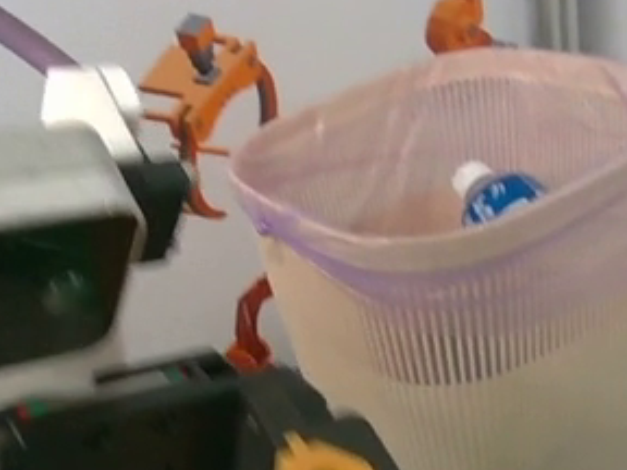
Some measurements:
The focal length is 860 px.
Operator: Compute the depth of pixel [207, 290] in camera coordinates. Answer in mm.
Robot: About 843 millimeters.
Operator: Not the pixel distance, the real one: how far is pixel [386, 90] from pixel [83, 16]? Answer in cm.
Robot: Straight line: 25.2 centimeters.
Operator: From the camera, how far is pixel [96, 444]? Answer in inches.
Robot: Depth: 7.0 inches.
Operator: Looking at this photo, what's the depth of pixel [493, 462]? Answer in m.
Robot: The camera is 0.511 meters from pixel [493, 462].
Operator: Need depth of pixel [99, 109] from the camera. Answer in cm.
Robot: Roughly 16.4 centimeters from the viewpoint.
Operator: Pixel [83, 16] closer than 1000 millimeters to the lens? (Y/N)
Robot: Y.
